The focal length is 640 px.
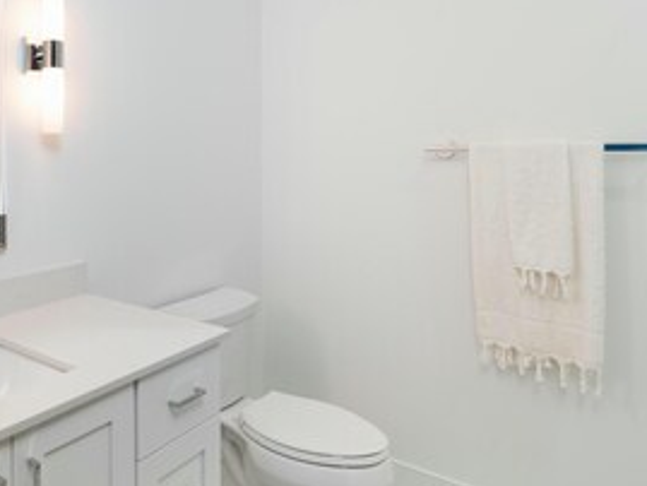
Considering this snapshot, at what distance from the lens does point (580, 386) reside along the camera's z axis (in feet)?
7.24

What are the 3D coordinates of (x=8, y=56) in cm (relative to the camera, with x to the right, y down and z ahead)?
(-82, -49, 152)

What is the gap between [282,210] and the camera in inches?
105

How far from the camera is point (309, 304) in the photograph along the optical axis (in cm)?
263

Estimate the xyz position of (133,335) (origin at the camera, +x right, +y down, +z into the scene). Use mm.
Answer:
(-442, 214, 1420)

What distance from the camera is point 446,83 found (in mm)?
2326

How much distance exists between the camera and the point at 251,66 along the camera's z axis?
261cm

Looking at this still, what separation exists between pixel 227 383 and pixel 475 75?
4.30 feet

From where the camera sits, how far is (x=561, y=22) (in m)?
2.16

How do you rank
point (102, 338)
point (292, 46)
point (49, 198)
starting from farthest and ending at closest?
1. point (292, 46)
2. point (49, 198)
3. point (102, 338)

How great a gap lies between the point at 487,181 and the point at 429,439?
36.6 inches

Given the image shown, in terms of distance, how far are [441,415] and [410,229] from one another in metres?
0.66

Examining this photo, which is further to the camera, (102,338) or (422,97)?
(422,97)

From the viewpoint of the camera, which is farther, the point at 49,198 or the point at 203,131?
the point at 203,131

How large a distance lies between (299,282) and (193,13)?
3.68ft

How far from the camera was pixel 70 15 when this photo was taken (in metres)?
1.70

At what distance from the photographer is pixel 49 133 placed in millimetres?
1623

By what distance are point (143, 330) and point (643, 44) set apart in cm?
162

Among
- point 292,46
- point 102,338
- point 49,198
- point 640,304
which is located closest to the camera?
point 102,338

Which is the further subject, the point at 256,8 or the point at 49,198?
the point at 256,8

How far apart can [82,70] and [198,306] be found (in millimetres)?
882

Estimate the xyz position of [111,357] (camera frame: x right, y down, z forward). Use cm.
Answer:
(-44, 24, 127)

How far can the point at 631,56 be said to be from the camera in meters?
2.09
